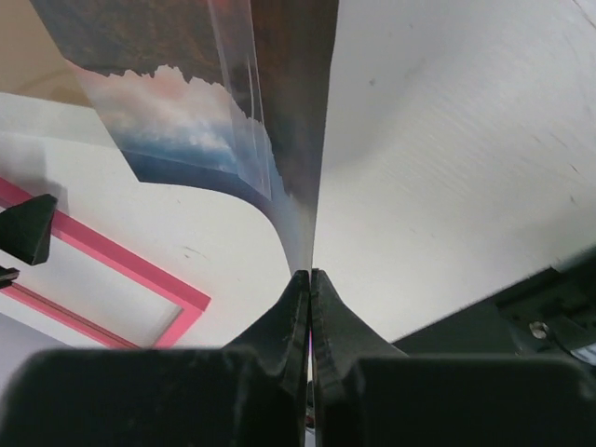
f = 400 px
the point at (47, 280) camera range (centimeters) ... 62.2
distance from camera to the point at (121, 288) (centimeters) ... 54.8
the point at (535, 327) depth (centimeters) ... 32.0
direct distance the point at (47, 280)–the point at (27, 323) (centimeters) ... 31.1
depth reading for the point at (204, 325) (centimeters) ... 54.8
